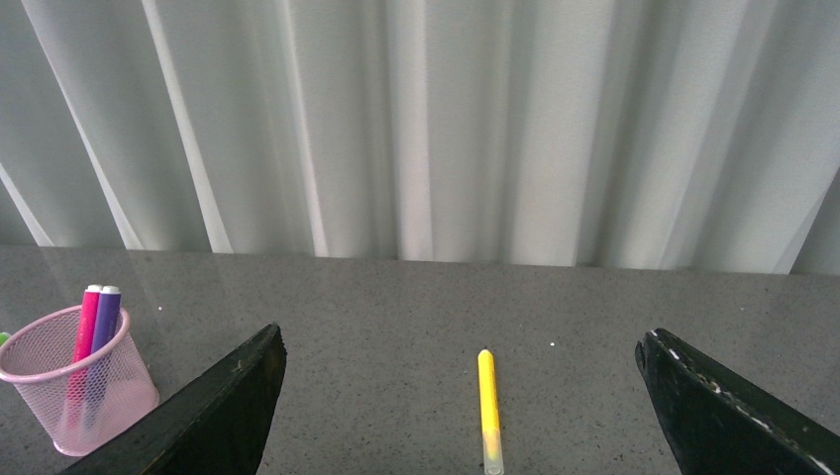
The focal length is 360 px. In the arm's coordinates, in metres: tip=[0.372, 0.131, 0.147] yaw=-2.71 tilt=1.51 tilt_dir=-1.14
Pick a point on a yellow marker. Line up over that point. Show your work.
Yellow marker: pixel (491, 429)
Where the gripper would land: below the picture
Gap right in the picture ≈ 0.053 m
Gap up in the picture ≈ 0.101 m
Picture right, in the arm's axes = (cos(yaw), sin(yaw)) = (cos(-2.71), sin(-2.71)) = (-0.908, -0.418)
Picture up, in the arm's axes = (-sin(yaw), cos(yaw)) = (0.418, -0.908)
Move = gap right · picture right + gap up · picture up = 0.053 · (-0.908, -0.418) + 0.101 · (0.418, -0.908) = (-0.006, -0.114) m
New position = tip + move = (0.372, 0.131) + (-0.006, -0.114) = (0.366, 0.017) m
Length of the move = √((-0.006)² + (-0.114)²) = 0.114 m
Lined up already (within 0.02 m)? 0.114 ≥ 0.02, so no
